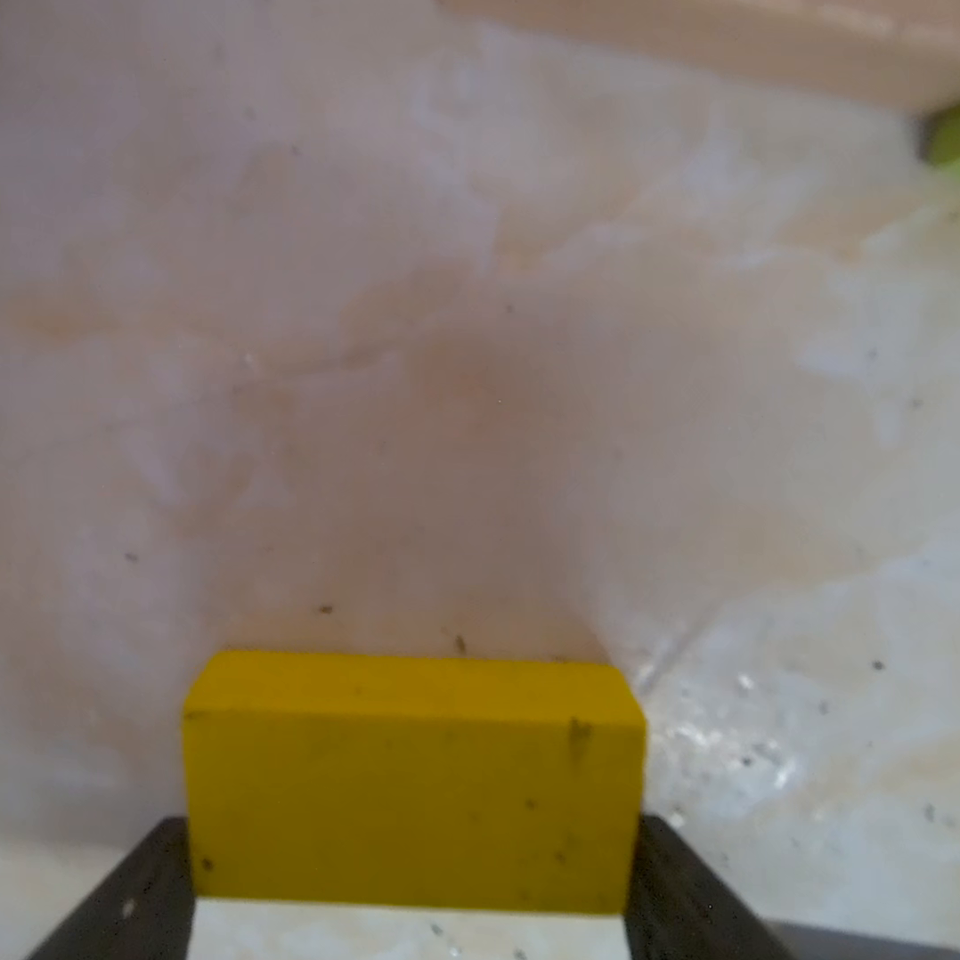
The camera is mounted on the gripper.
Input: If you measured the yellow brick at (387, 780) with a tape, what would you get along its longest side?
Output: roughly 60 mm
